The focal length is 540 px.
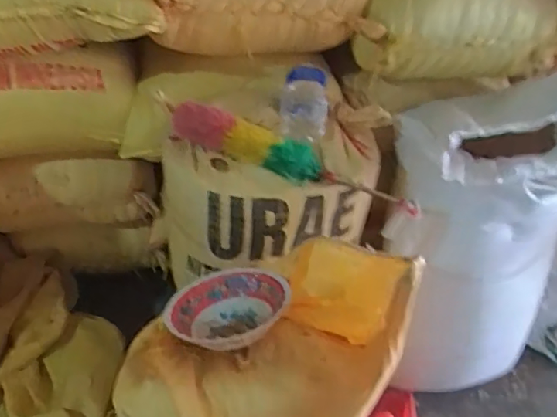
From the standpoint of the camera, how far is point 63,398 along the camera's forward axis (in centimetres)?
112.3

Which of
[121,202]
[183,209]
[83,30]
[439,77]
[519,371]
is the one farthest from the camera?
[519,371]

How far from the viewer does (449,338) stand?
1192mm

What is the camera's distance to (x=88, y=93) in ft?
3.409

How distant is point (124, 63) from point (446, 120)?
649mm

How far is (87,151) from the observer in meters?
1.151

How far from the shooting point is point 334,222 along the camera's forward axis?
1034 mm

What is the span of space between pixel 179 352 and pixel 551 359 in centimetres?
115.0

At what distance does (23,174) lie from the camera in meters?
1.168

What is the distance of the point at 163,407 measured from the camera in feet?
2.817

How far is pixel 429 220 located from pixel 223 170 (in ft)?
1.471

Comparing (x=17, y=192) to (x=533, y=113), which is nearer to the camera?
(x=533, y=113)

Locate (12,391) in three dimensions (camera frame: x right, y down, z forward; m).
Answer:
(-0.581, 0.402, 1.138)

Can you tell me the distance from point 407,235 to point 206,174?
45.2 centimetres

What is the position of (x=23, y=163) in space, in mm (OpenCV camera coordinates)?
(-567, -101, 1159)

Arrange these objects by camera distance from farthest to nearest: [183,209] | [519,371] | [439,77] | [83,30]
[519,371]
[439,77]
[183,209]
[83,30]

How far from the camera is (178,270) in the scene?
42.95 inches

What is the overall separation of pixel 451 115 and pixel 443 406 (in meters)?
0.842

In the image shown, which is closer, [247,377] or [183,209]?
[247,377]

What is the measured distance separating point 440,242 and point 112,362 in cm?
75.3

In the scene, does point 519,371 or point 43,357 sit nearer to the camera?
point 43,357

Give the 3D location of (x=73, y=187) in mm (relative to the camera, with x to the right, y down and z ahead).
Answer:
(-473, -49, 1213)

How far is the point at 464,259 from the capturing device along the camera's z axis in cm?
108.3
